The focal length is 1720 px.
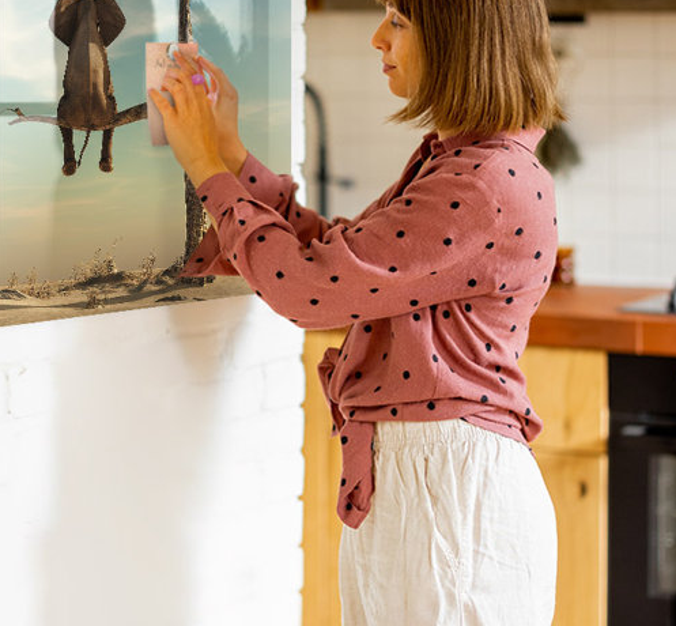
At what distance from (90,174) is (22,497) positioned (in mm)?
409

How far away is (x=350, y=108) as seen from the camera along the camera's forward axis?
415 cm

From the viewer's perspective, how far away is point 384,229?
199 cm

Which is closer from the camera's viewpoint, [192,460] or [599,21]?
[192,460]

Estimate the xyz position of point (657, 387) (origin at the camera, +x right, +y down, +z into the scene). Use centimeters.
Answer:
(61, 14, 332)

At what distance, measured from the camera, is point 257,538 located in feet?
8.08

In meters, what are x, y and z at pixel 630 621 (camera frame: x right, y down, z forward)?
(0.57, 0.60, 3.38)

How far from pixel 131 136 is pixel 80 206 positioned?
0.39 feet

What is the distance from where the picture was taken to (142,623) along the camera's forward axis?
7.57ft

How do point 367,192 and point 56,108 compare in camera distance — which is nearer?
point 56,108

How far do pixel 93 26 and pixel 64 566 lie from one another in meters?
0.68

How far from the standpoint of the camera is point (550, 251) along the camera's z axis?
6.91ft

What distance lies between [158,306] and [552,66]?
0.60m

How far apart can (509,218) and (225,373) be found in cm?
55

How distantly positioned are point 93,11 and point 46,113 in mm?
140

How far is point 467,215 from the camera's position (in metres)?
1.99

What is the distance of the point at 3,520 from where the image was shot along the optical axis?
6.90ft

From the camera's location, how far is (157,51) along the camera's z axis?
218 cm

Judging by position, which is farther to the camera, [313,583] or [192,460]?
[313,583]

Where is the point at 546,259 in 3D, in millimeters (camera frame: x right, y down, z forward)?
(254, -66, 2104)

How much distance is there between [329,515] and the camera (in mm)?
3570
